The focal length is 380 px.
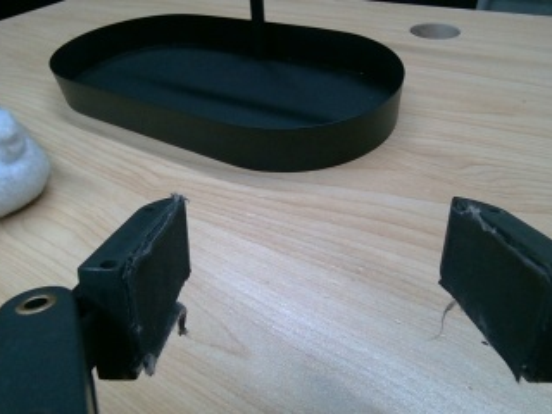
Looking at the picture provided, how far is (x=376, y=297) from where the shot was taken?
0.157 m

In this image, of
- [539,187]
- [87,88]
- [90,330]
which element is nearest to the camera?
[90,330]

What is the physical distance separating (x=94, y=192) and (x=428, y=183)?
19.4cm

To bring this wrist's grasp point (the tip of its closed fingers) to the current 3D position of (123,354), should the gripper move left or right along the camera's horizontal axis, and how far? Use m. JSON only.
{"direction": "left", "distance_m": 0.040}

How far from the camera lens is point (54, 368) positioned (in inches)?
2.00

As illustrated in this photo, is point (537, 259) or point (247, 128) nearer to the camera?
point (537, 259)

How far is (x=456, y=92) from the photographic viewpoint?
0.925 feet

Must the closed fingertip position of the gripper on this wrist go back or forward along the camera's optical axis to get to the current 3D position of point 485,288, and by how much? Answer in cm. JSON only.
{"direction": "back", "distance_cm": 3.2}

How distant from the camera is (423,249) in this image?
0.174 m

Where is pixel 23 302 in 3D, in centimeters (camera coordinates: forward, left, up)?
(6.4, 4.3, -1.6)

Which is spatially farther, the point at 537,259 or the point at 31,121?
the point at 31,121

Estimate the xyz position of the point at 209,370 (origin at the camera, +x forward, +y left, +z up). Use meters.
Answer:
(0.141, 0.025, -0.061)

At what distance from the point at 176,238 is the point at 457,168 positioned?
0.183 m

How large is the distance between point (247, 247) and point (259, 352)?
0.177 feet

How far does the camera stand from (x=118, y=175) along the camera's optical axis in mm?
235

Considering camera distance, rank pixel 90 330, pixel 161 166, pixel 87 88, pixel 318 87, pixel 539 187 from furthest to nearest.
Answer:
pixel 318 87 → pixel 87 88 → pixel 161 166 → pixel 539 187 → pixel 90 330

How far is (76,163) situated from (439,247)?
225mm

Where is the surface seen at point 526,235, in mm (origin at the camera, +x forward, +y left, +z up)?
(75, -51, -6)

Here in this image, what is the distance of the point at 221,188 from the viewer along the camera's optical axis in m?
0.217

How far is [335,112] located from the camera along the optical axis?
0.864 feet

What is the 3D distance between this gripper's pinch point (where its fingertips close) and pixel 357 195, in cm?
9.9

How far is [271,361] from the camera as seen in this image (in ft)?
0.462

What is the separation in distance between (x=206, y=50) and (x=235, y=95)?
4.23 inches

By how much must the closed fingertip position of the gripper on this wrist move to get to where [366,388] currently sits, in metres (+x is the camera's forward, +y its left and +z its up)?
(0.019, -0.021, -0.058)

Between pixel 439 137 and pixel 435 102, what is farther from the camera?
pixel 435 102

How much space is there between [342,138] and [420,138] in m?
0.062

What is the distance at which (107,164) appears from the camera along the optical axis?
0.243m
